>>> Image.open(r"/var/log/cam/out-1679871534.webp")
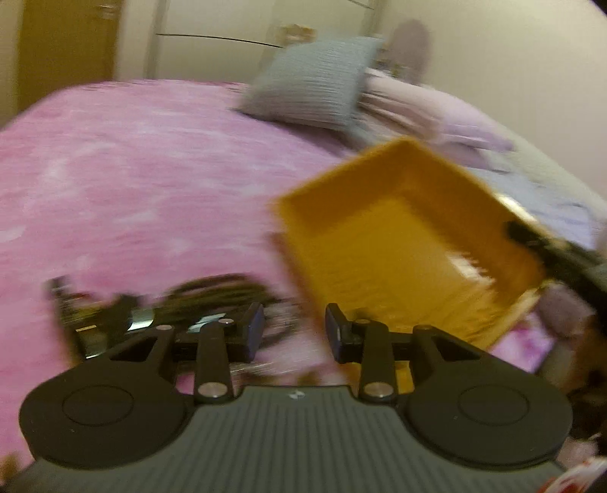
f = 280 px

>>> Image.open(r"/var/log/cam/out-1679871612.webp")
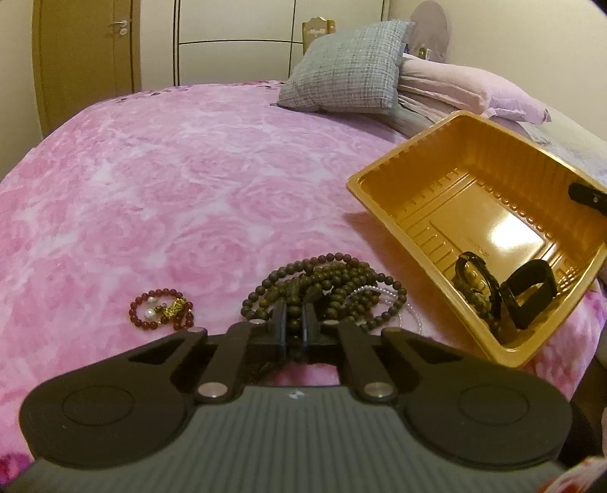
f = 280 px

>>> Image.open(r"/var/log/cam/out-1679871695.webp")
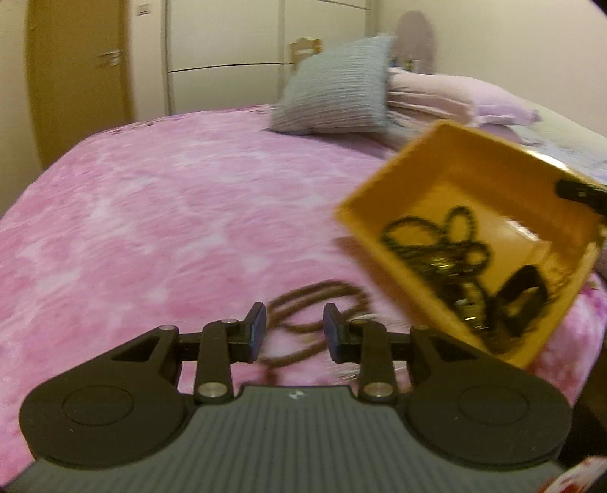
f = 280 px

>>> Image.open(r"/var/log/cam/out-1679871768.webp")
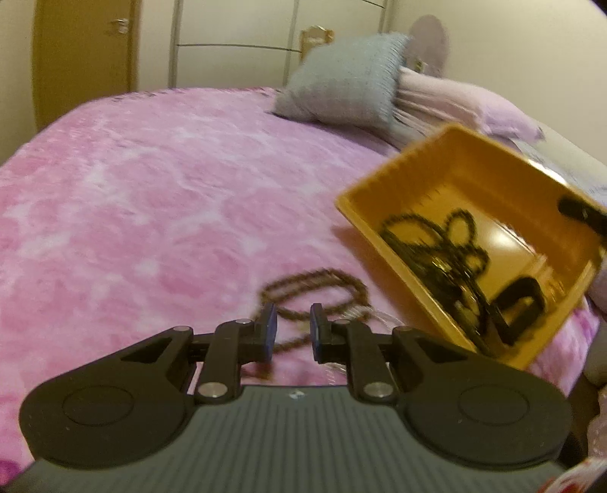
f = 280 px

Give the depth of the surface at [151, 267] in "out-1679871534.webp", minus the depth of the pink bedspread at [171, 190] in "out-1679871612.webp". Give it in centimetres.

-10.7 cm.

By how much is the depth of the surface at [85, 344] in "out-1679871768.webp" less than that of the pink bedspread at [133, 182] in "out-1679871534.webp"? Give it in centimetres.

21.9 cm.

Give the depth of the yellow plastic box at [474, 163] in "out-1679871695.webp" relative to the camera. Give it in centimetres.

Approximately 29.7 cm.

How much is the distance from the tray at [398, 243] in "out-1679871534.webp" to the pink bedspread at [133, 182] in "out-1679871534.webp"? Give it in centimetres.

Approximately 37.4 cm.

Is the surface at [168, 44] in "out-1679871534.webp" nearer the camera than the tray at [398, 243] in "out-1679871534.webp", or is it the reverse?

The tray at [398, 243] in "out-1679871534.webp".

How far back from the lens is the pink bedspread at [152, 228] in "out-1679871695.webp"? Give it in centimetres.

Approximately 35.4 cm.

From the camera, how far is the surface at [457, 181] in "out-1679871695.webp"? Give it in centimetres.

Approximately 32.5 cm.

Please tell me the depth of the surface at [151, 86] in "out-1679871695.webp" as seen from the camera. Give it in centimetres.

Approximately 162.1 cm.

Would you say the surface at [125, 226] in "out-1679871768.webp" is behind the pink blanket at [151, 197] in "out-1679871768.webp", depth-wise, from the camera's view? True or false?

False.

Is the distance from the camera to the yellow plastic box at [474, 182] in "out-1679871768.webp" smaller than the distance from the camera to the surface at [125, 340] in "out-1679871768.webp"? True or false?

False.

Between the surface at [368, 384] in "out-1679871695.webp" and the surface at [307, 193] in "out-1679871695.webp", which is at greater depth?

The surface at [307, 193] in "out-1679871695.webp".

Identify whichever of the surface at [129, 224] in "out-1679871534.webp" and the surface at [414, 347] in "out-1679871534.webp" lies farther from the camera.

The surface at [129, 224] in "out-1679871534.webp".

